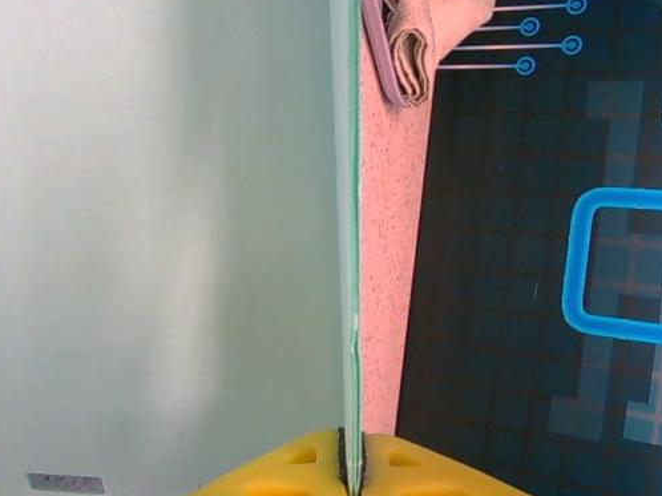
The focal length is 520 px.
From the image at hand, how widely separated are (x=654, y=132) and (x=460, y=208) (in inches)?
7.05

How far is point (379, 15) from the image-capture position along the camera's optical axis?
32.7 centimetres

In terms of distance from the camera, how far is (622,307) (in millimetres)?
449

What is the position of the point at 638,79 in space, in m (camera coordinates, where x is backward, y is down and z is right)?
(-0.453, -0.149, 0.272)

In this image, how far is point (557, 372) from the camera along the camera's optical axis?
0.47 meters

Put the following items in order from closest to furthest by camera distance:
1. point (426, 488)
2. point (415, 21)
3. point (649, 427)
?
point (426, 488)
point (415, 21)
point (649, 427)

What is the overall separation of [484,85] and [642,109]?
0.14 metres

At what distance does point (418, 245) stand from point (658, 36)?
28.0cm

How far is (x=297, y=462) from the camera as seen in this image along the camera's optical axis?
77 mm

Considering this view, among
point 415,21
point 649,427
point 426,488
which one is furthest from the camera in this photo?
point 649,427

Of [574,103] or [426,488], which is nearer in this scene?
[426,488]

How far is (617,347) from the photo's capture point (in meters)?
0.45

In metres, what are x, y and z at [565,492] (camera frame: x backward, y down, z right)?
(-0.460, 0.225, 0.216)

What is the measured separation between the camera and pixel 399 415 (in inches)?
20.58

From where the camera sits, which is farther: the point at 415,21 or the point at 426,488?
the point at 415,21

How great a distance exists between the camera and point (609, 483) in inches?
17.60

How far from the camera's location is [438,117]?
52.0cm

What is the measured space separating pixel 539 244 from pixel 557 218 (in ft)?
0.09

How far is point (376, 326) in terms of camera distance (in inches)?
16.93

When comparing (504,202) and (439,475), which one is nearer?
(439,475)

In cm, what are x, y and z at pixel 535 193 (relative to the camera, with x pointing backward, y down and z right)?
(-48.1, -5.1, 19.1)

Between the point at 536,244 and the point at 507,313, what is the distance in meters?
0.07
